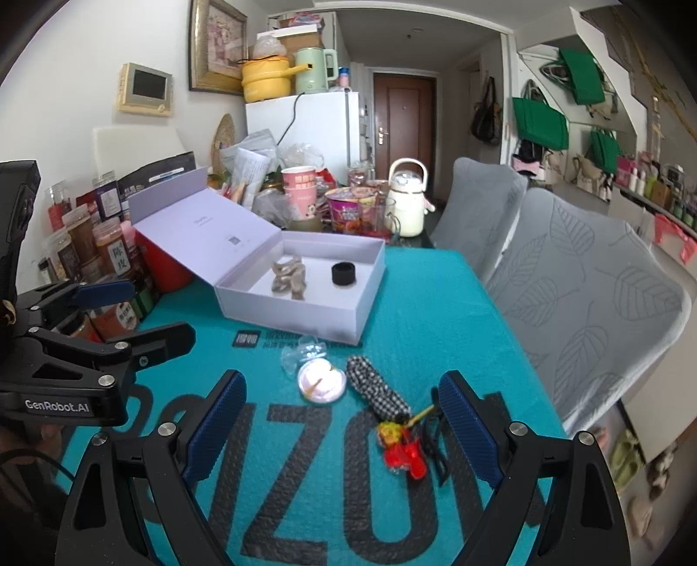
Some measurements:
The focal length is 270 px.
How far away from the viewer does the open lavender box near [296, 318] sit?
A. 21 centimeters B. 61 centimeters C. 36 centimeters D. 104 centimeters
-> C
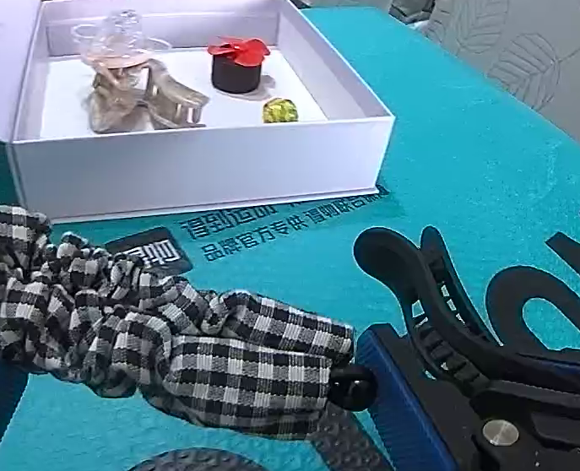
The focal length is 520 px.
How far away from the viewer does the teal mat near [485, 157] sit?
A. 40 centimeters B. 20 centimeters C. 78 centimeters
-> A
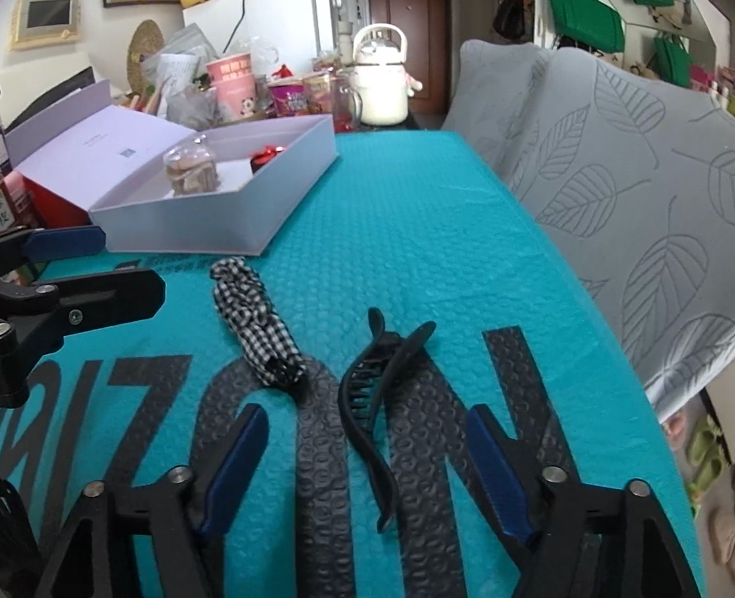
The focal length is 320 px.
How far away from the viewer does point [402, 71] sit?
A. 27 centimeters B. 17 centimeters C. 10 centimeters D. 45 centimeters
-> D
